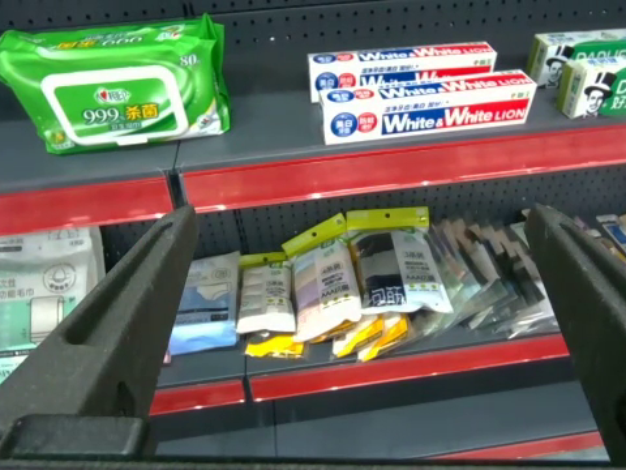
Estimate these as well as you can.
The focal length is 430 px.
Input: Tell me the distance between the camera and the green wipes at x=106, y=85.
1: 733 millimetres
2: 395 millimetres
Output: 2
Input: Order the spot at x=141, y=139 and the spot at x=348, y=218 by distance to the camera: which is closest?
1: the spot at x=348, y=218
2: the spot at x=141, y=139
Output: 2
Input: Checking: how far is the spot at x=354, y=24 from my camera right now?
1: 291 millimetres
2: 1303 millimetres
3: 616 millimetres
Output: 3
